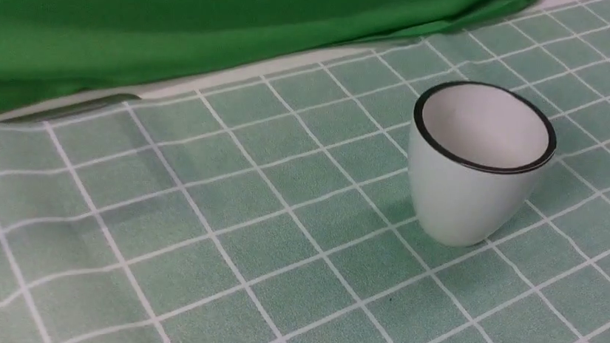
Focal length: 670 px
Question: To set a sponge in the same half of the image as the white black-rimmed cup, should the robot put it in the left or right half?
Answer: Right

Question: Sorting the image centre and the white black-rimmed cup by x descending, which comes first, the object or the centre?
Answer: The object

